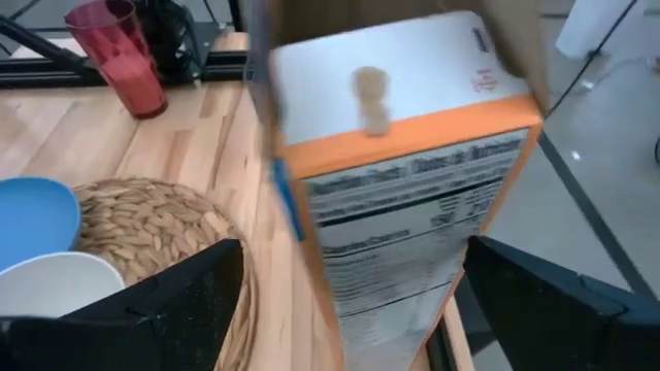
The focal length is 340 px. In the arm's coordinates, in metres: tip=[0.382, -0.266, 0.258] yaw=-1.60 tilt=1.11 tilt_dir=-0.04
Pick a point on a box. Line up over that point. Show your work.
Box: pixel (402, 117)
Spot straight below the gripper: (360, 244)
Offset right in the picture ≈ 0.005 m
Offset up in the picture ≈ -0.001 m
Picture right, in the arm's axes = (cos(yaw), sin(yaw)) = (cos(-1.60), sin(-1.60)) = (-0.029, -1.000)
Picture up, in the arm's axes = (-sin(yaw), cos(yaw)) = (1.000, -0.029)
Move = offset right × picture right + offset up × picture up = 0.005 × (-0.029, -1.000) + (-0.001) × (1.000, -0.029) = (-0.001, -0.005) m
New position = tip + move = (0.382, -0.266) + (-0.001, -0.005) = (0.381, -0.271) m
Distance to move = √((-0.001)² + (-0.005)²) = 0.005 m
Lined up before moving (within 0.02 m)? 0.005 < 0.02, so yes
